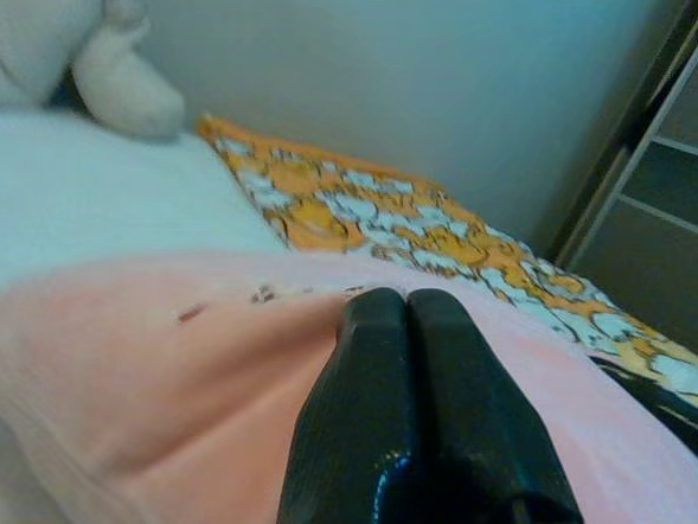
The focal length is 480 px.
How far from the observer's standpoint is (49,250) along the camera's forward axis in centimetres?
51.5

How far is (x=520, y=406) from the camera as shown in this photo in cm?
6.6

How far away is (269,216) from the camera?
81.7 centimetres

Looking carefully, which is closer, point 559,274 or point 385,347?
point 385,347

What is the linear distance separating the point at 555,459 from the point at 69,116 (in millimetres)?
1057

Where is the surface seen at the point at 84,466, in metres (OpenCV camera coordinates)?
(-0.079, 0.061, 0.146)

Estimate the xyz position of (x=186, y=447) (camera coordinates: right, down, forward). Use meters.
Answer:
(-0.040, 0.046, 0.120)

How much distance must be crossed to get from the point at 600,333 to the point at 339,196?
0.578 meters

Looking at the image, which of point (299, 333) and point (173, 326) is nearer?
point (299, 333)

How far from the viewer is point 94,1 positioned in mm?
858

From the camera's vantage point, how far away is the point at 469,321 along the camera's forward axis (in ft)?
0.274

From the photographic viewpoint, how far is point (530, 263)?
110.6 centimetres

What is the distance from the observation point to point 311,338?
108 mm

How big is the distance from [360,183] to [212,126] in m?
0.378

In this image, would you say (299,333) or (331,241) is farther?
(331,241)

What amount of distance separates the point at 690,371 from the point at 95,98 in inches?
46.00

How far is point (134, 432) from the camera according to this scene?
0.443 ft

